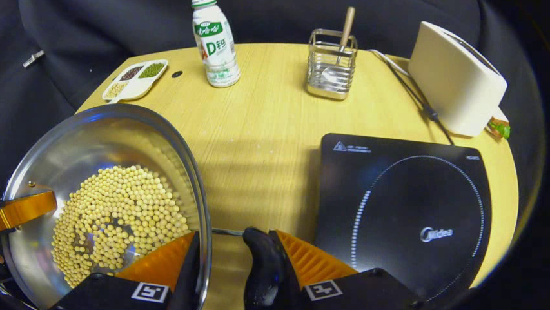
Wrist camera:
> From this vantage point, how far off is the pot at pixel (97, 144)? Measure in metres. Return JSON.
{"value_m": 0.158}
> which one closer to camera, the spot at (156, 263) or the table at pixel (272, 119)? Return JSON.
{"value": "spot at (156, 263)"}
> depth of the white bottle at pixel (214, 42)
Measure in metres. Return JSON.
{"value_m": 0.285}
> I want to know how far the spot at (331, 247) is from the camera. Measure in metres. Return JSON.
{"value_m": 0.162}
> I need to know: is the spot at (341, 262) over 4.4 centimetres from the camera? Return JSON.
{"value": true}
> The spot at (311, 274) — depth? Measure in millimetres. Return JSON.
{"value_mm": 84}
